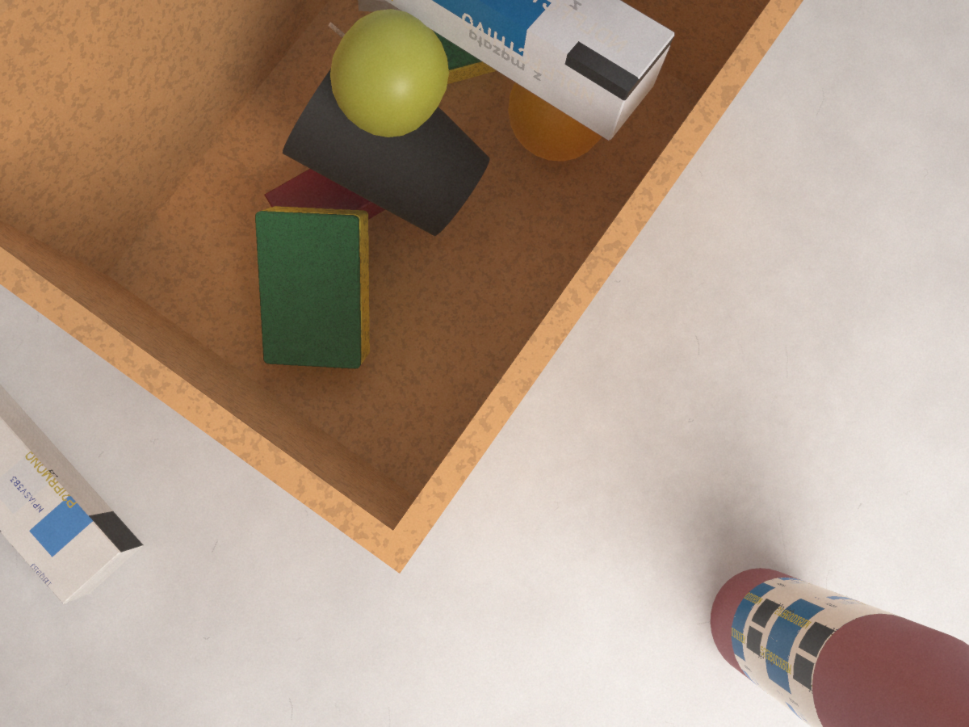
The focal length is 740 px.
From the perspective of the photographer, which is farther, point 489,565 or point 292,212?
point 489,565

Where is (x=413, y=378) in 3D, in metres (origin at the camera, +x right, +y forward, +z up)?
(-0.052, 0.537, -0.011)

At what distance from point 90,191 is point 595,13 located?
32.2 cm

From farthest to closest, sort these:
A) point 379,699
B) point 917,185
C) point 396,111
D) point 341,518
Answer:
1. point 917,185
2. point 379,699
3. point 396,111
4. point 341,518

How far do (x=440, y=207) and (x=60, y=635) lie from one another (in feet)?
1.279

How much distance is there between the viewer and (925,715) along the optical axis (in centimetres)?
31.6

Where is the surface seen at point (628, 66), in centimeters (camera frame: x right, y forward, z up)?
(6.7, 34.5, 13.9)

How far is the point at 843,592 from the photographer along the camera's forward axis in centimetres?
53.7

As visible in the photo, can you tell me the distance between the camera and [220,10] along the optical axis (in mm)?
461

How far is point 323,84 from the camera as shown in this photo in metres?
0.424

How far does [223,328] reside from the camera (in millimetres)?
534

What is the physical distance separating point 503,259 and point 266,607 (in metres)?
0.300

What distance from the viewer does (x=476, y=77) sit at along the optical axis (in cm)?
56.5

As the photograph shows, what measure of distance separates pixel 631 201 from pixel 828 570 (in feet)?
1.164

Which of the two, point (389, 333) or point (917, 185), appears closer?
point (389, 333)

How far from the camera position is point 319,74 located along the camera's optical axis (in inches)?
22.03

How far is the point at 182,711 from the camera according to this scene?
50.6cm

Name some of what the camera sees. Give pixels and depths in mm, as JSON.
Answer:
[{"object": "cup", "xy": [392, 166], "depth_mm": 451}]
